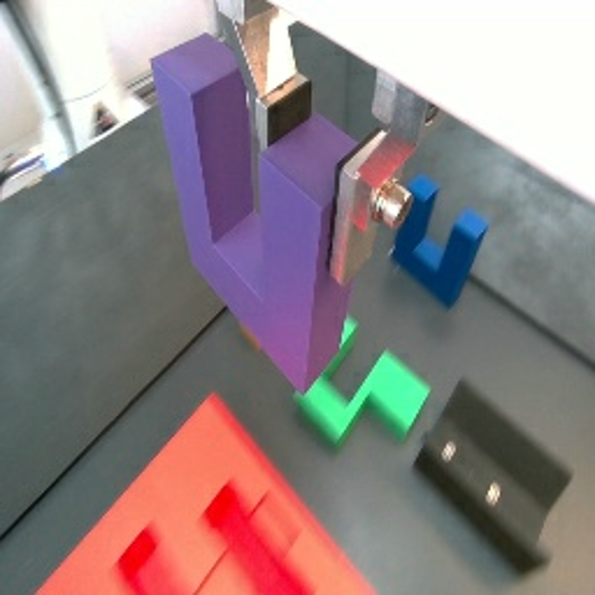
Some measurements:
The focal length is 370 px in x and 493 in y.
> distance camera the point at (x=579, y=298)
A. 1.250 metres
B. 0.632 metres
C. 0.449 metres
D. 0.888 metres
C
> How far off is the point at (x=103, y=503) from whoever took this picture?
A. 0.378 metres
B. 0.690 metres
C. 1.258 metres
A
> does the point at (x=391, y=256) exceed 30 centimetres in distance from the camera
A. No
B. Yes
B
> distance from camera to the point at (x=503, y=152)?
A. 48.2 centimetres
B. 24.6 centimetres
A
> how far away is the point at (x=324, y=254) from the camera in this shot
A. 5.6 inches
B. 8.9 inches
A
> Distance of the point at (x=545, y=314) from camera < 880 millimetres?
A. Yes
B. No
A
